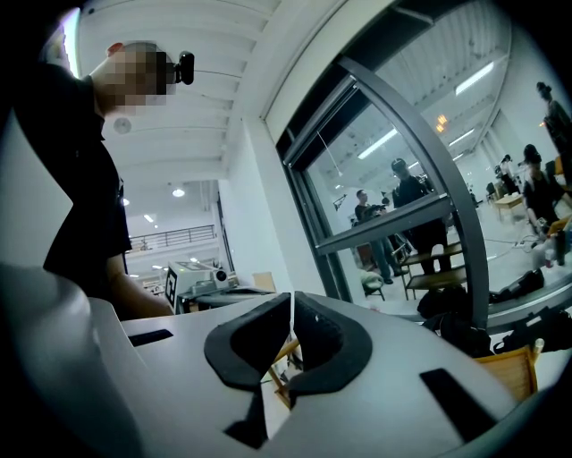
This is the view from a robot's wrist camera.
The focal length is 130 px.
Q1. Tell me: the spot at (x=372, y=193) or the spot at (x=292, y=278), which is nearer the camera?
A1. The spot at (x=372, y=193).

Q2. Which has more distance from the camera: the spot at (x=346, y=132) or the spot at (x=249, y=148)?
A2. The spot at (x=249, y=148).

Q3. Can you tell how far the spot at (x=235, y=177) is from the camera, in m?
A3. 1.642 metres.

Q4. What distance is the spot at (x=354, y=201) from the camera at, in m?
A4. 0.852 metres.

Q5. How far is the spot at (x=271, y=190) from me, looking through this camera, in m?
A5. 1.023 metres.

